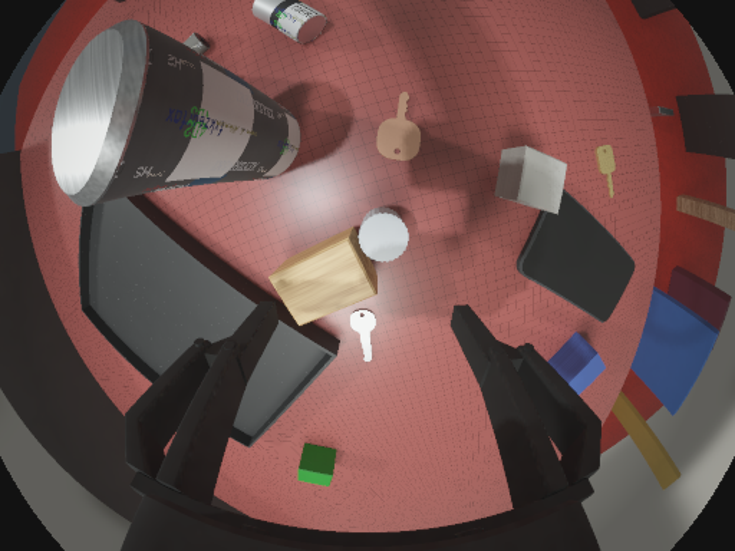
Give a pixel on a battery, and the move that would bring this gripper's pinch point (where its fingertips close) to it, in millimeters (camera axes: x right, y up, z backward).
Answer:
[292, 19], offset (-44, 177, 35)

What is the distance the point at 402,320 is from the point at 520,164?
5.45 inches

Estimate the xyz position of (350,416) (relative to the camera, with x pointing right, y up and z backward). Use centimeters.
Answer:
(-1.7, -14.9, -23.9)

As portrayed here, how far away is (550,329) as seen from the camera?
19.5 cm

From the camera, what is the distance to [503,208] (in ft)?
0.52

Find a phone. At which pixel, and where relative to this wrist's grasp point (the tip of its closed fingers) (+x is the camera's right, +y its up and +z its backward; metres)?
(576, 258), offset (0.174, 0.034, -0.032)

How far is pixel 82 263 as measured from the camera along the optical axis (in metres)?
0.17

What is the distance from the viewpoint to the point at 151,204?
0.16 metres

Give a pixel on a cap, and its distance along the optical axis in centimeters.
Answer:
(382,234), 13.7 centimeters

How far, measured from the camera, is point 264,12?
9.1cm

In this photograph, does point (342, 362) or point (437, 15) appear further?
point (342, 362)

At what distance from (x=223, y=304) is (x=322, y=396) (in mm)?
128

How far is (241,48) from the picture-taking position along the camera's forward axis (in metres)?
0.12

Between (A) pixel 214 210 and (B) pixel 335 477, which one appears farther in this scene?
(B) pixel 335 477

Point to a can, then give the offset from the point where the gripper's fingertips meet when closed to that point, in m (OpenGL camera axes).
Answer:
(162,122), offset (-0.047, 0.057, 0.090)

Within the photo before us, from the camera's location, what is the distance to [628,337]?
0.20 meters

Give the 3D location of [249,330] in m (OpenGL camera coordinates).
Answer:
(-0.051, -0.024, -0.100)

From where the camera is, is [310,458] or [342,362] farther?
[310,458]

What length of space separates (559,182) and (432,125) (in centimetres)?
8.8

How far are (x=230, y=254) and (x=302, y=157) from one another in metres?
0.09

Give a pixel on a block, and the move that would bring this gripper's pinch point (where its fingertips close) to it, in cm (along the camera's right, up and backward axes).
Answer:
(326, 277), offset (-2.2, 2.0, -1.4)

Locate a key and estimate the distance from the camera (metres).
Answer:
(363,329), 0.193 metres

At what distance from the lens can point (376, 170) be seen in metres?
0.15
